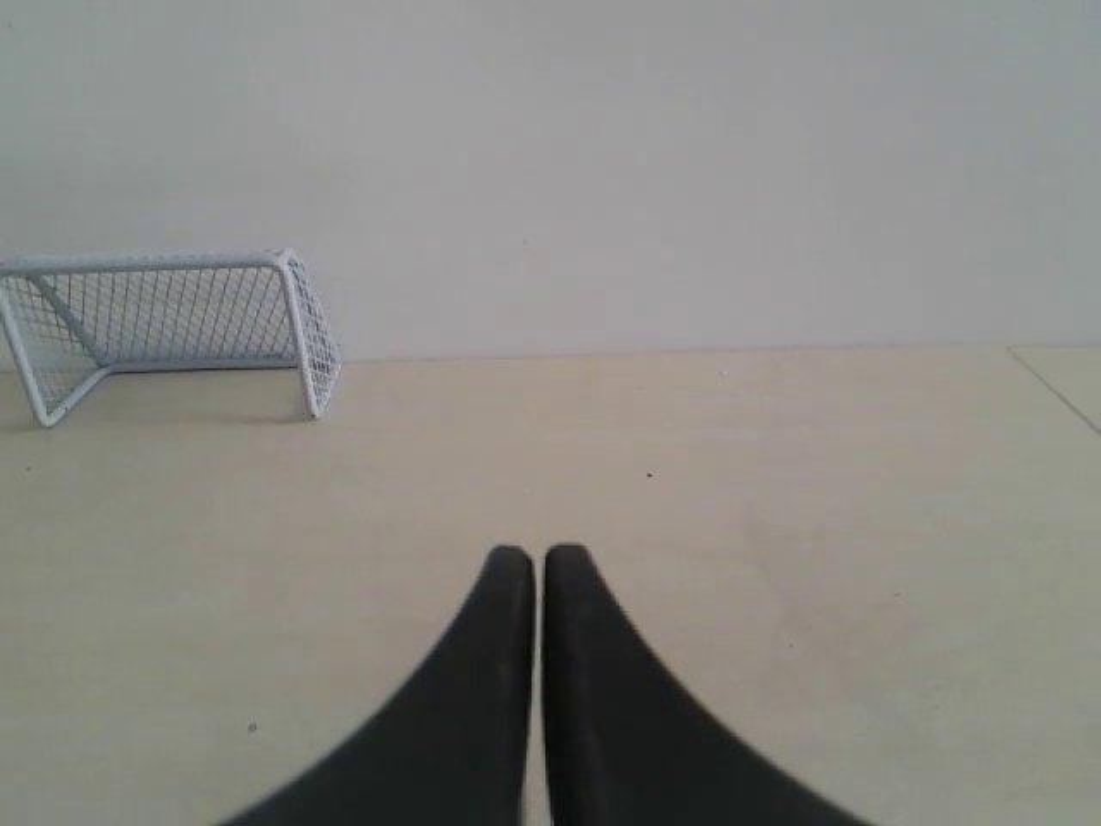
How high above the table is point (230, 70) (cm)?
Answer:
23.0 cm.
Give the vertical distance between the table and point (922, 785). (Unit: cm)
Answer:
0.0 cm.
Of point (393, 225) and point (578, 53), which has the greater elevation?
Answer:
Point (578, 53).
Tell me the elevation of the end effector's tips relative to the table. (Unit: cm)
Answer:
22.9 cm.
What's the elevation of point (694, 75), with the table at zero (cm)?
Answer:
21.7 cm.
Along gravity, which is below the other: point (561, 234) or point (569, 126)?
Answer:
Point (561, 234).
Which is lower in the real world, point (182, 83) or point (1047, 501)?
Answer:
Point (1047, 501).
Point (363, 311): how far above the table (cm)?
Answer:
4.5 cm.
